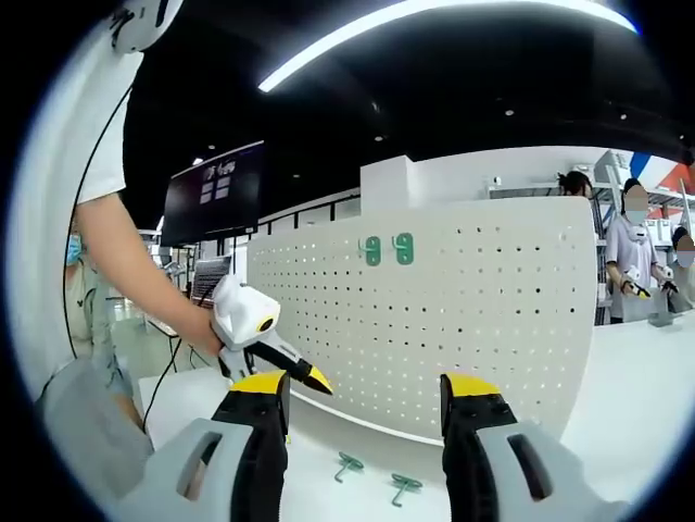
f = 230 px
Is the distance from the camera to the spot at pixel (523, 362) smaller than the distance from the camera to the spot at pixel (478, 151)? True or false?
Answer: True.
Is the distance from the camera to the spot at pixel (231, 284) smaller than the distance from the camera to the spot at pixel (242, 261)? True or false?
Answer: True.
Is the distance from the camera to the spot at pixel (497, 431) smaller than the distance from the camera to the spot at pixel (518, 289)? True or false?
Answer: True.
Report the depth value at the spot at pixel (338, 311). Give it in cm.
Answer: The spot at pixel (338, 311) sits about 38.6 cm away.
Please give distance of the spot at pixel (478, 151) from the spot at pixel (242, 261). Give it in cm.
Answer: About 549.8 cm apart.
